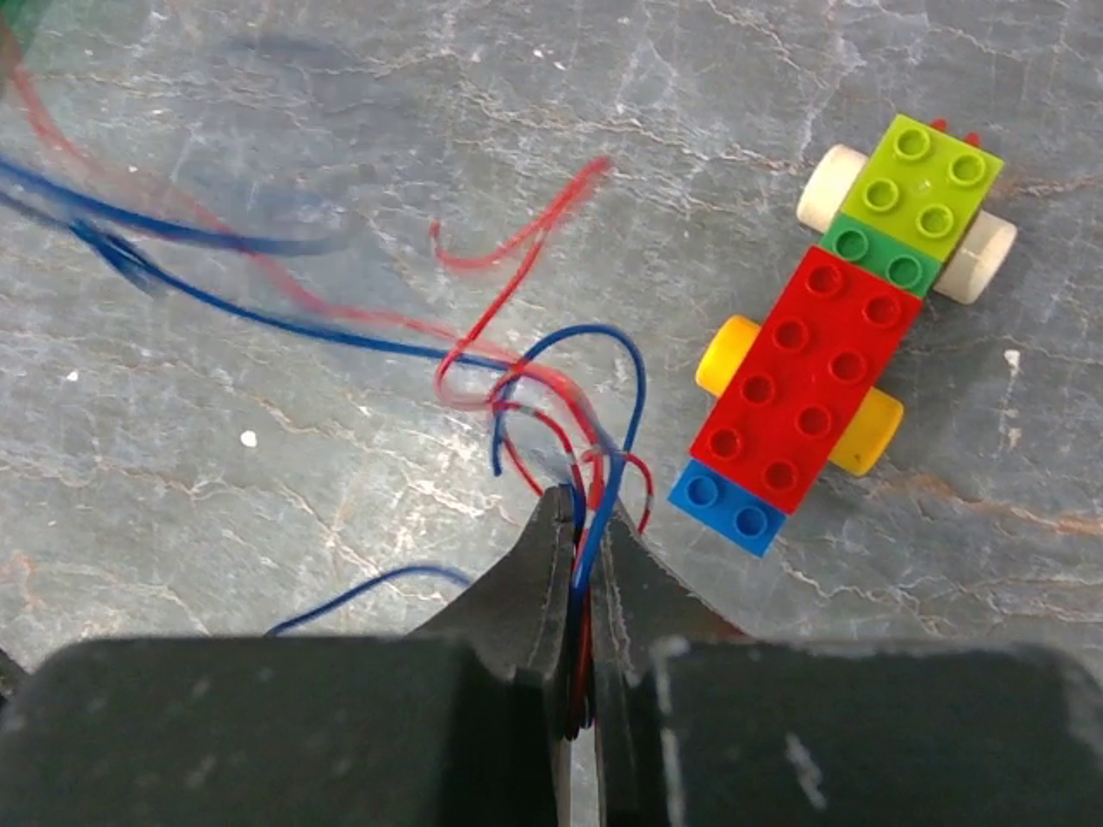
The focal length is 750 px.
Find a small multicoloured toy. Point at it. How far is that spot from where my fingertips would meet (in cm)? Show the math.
Where the fingertips would meet: pixel (582, 501), depth ≈ 14.9 cm
Small multicoloured toy: pixel (910, 242), depth ≈ 20.5 cm
Ahead = object depth − fingertip depth = 20.5 − 14.9 = 5.6 cm
Right of the fingertips ≈ 9.0 cm
Down from the fingertips ≈ -6.5 cm
Straight-line distance = √(ahead² + right² + down²) = √(5.6² + 9.0² + (-6.5)²) = 12.4 cm
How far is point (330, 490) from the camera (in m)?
0.299
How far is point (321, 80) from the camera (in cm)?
30.9
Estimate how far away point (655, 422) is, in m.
0.268
